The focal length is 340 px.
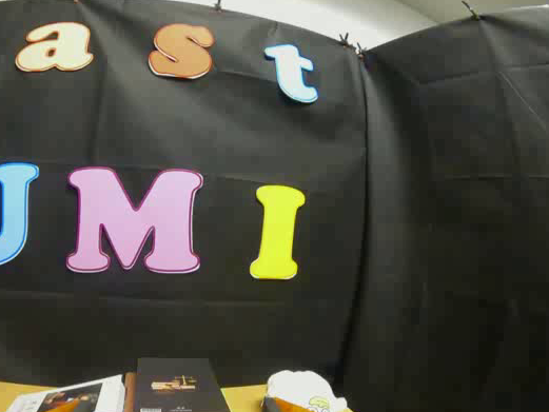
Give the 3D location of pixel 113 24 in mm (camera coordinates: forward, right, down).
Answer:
(919, -466, -728)

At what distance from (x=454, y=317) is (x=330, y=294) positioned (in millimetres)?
442

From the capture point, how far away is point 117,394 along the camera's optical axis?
47.5 centimetres

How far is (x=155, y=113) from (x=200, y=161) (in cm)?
21.3

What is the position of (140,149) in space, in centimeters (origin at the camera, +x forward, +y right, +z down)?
(89.9, -35.9, -19.1)

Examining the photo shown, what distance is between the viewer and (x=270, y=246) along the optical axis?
1.044 metres

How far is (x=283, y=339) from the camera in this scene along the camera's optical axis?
3.384 ft

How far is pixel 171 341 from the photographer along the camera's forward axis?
0.861 meters

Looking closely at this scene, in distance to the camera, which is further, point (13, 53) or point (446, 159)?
point (446, 159)

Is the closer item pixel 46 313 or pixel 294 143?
pixel 46 313

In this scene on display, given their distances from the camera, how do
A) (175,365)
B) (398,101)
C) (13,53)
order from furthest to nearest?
1. (398,101)
2. (13,53)
3. (175,365)

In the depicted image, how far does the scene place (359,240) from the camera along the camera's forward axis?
122.0cm

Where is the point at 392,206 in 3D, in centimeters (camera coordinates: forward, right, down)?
(121.9, 43.4, -1.4)

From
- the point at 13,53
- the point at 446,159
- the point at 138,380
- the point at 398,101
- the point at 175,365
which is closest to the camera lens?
the point at 138,380

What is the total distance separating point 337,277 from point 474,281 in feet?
1.568

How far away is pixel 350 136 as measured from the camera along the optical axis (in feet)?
4.187

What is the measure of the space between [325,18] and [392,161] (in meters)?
0.839

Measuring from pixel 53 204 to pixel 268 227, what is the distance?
0.623 m

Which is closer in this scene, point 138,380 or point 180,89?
point 138,380

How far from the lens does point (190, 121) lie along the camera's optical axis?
98.3 centimetres

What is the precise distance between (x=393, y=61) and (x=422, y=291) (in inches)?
40.51

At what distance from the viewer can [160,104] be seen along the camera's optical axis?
0.949 m

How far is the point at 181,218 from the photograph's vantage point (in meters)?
0.925
